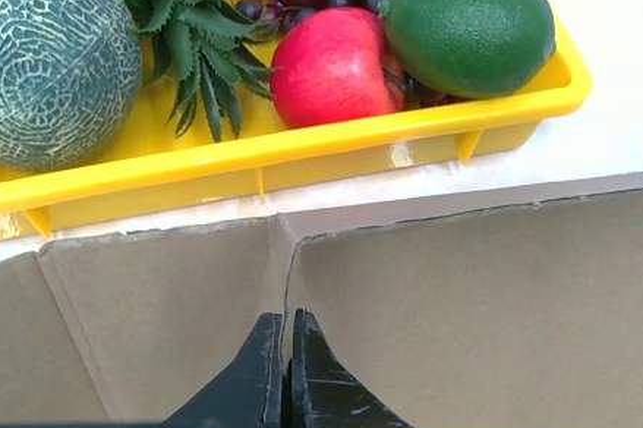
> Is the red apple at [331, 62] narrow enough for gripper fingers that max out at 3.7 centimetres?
nope
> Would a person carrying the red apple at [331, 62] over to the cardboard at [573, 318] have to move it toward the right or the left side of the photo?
right
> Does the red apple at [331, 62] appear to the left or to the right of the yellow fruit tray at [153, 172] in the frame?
right
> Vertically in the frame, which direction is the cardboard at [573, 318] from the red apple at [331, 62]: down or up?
down
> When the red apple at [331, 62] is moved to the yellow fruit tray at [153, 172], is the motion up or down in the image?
down
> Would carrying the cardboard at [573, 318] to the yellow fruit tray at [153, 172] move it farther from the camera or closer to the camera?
farther
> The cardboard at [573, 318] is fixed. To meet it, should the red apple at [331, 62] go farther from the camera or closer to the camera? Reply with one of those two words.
closer
